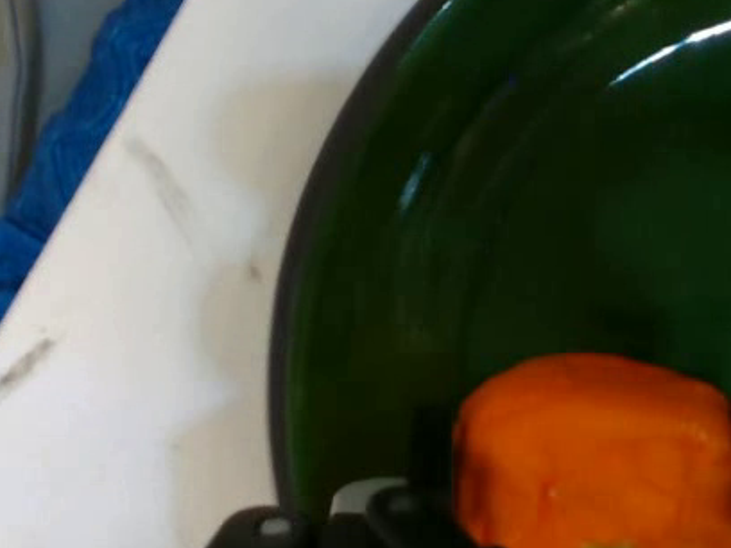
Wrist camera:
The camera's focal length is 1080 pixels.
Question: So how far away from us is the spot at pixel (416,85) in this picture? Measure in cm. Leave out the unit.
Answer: 21.5

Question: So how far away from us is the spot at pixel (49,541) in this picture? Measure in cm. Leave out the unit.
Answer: 25.6

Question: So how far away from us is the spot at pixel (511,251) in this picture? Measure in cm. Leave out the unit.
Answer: 23.1

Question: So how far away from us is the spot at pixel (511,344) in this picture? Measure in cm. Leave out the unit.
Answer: 23.2

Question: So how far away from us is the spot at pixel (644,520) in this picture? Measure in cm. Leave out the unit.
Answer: 18.0

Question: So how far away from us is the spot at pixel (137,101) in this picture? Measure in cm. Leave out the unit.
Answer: 25.3

